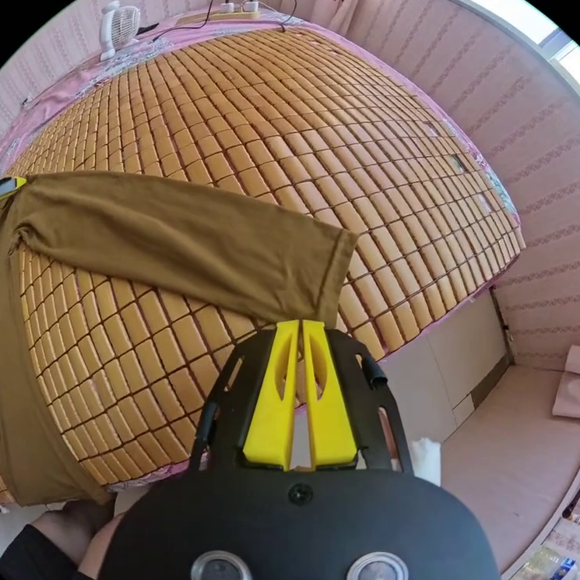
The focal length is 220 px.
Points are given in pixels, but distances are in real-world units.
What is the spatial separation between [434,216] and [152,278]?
1.101ft

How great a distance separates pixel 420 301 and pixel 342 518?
22.7cm

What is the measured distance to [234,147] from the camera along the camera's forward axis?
23.8cm

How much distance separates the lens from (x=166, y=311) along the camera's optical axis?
192 millimetres

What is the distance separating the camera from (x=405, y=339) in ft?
0.664

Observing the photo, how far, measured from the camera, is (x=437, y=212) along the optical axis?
24.2cm

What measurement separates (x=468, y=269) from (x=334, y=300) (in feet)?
0.644

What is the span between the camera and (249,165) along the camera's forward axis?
0.761 ft

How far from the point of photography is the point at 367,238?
22.3 centimetres

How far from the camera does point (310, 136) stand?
252 mm

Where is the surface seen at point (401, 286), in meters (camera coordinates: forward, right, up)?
(0.215, 0.118, 0.006)

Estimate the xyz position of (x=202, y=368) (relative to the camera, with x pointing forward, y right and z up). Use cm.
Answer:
(18.2, -8.1, -6.9)

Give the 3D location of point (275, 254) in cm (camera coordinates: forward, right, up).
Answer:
(20.7, -1.4, 3.3)

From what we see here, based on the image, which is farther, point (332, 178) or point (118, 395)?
point (332, 178)

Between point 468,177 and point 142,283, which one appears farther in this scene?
point 468,177

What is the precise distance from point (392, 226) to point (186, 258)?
22.1cm

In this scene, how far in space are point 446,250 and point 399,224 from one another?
0.071m

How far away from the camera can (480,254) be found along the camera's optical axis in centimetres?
23.6

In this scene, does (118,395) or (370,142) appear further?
(370,142)

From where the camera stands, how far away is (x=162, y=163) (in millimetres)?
230
